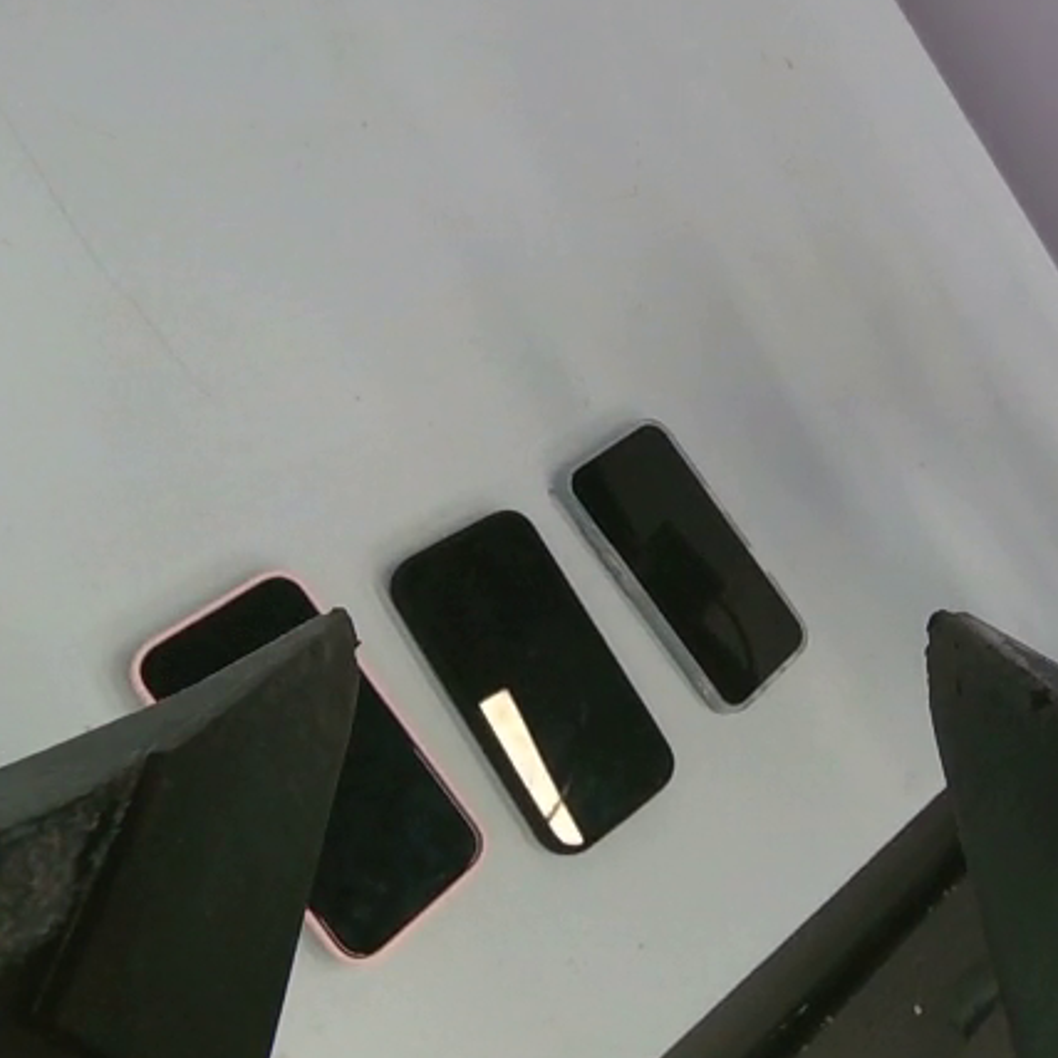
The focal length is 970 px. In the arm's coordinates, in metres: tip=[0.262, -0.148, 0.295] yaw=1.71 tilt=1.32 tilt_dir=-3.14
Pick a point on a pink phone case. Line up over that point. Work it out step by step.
Pink phone case: pixel (320, 930)
Spot straight below the gripper: (309, 825)
Offset right in the picture ≈ 0.009 m
Offset up in the picture ≈ -0.040 m
Picture right, in the arm's axes = (cos(yaw), sin(yaw)) = (cos(1.71), sin(1.71)) = (-0.139, 0.990)
Picture up, in the arm's axes = (-sin(yaw), cos(yaw)) = (-0.990, -0.139)
Move = offset right * picture right + offset up * picture up = 0.009 * (-0.139, 0.990) + (-0.040) * (-0.990, -0.139) = (0.038, 0.014) m
Goal = tip + move = (0.262, -0.148) + (0.038, 0.014) = (0.300, -0.134) m
Length of the move = sqrt(0.038^2 + 0.014^2) = 0.040 m
Already lined up (within 0.02 m)? 0.040 >= 0.02, so no
